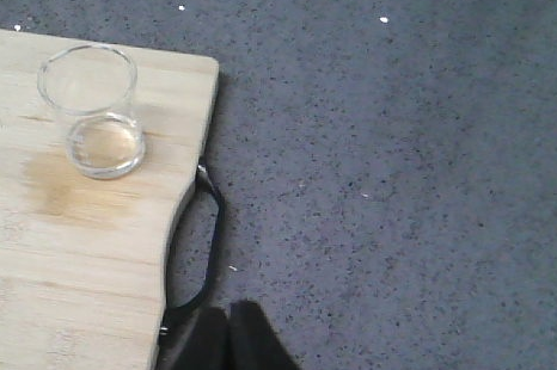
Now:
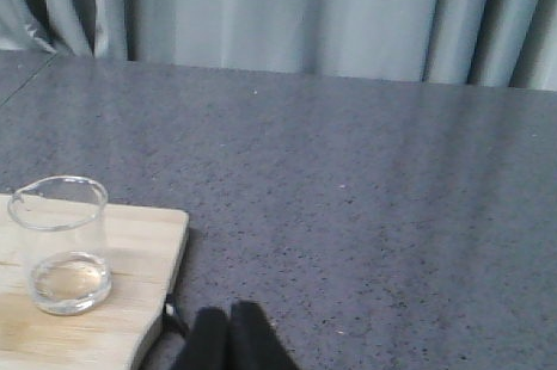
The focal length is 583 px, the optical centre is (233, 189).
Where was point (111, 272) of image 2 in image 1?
[144, 132]
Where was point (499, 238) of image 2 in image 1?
[541, 89]
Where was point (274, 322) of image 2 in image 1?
[302, 184]
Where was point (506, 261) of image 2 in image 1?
[543, 118]
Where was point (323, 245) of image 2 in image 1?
[356, 96]
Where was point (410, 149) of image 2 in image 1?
out of view
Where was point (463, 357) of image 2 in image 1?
[481, 224]
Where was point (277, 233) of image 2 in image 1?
[310, 80]
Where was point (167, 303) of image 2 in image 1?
[200, 166]
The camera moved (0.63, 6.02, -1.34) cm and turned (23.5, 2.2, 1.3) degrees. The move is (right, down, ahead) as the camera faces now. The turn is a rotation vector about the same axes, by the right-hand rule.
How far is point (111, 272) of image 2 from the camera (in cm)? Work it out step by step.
Match in image 1: (144, 132)
Lens distortion: small
With the camera's turn undone = (144, 132) rotated by (-23.5, -2.2, -1.3) degrees = (117, 380)
Parallax in y = 380 - 272 = 108 px
Pixels from centre = 380 - 189 = 191 px
Depth = (focal length * move down - pixels from centre * move ahead) / parallax = (583 * 6.02 - 191 * (-1.34)) / 108 = (3509.66 - (-255.94)) / 108 = 3765.6 / 108 = 34.9 cm
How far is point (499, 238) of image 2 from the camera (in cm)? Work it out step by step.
Match in image 1: (541, 89)
Lens distortion: small
With the camera's turn undone = (541, 89) rotated by (-23.5, -2.2, -1.3) degrees = (517, 325)
Parallax in y = 325 - 238 = 87 px
Pixels from centre = 325 - 189 = 136 px
Depth = (focal length * move down - pixels from centre * move ahead) / parallax = (583 * 6.02 - 136 * (-1.34)) / 87 = (3509.66 - (-182.24)) / 87 = 3691.9 / 87 = 42.4 cm
